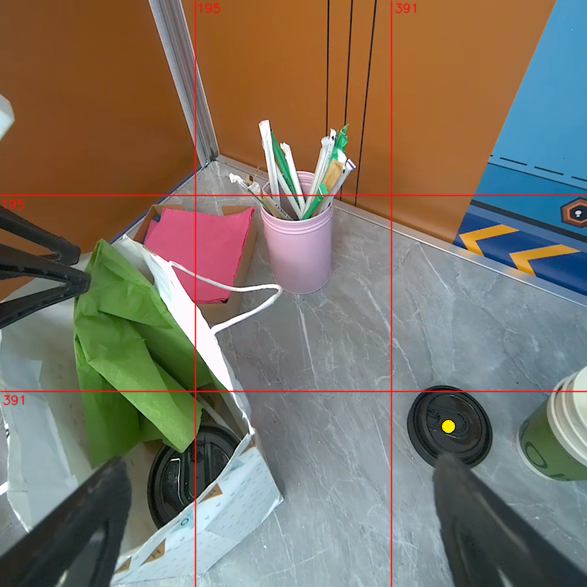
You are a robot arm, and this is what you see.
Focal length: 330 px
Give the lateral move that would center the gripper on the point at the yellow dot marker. right 199 mm
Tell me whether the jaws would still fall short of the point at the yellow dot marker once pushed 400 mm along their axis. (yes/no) no
